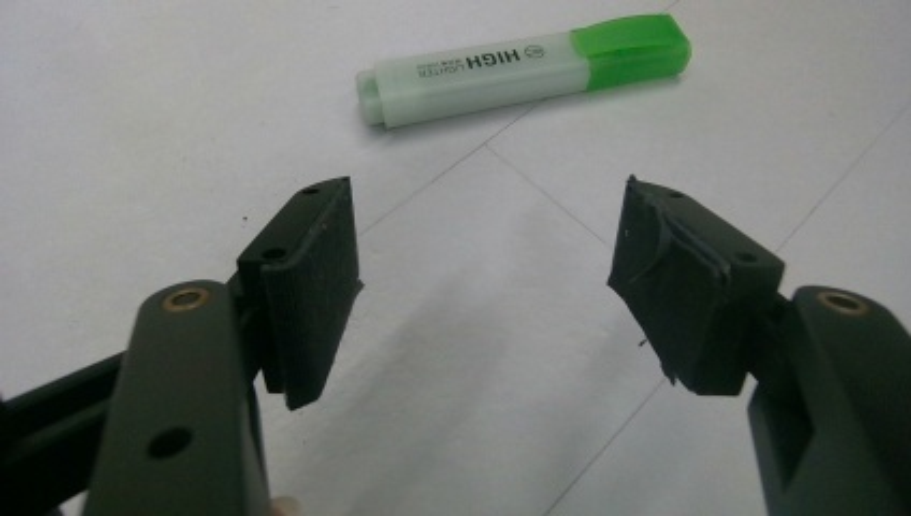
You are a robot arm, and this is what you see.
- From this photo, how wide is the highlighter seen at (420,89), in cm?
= 2.3
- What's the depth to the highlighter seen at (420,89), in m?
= 0.160
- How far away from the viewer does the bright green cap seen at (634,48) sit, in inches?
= 6.5
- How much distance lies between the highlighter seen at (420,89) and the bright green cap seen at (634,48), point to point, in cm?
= 7.8
